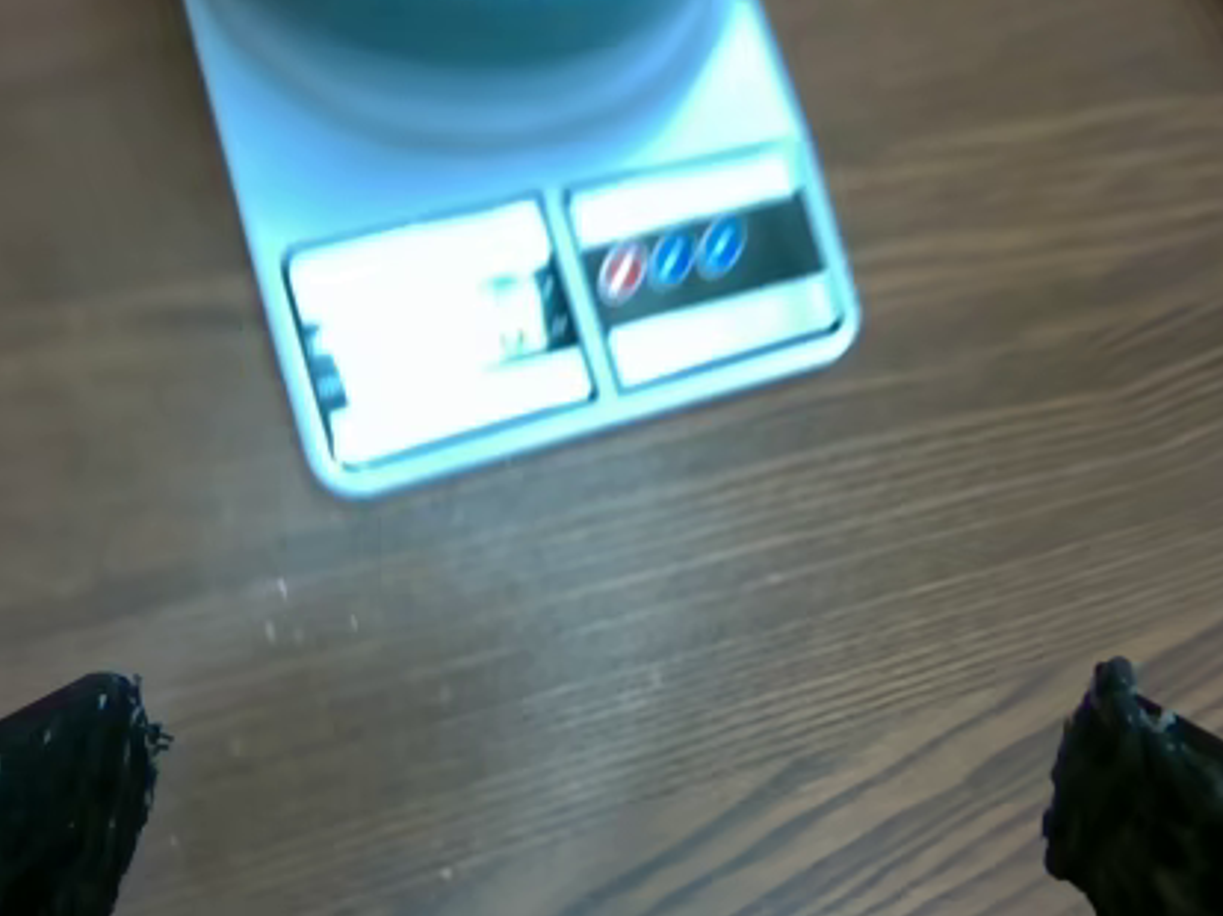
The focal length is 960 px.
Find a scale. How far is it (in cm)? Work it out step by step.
Location: (547, 255)
Edges: (240, 209), (778, 62)
Span in the image = √((778 − 240)² + (209 − 62)²) = 558 px
True span ≈ 15.2 cm
Depth = focal length × true span / span in the image = 960 × 15.2 / 558 = 26.2 cm
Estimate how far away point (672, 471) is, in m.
0.265
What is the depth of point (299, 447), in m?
0.248
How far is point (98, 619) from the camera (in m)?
0.230
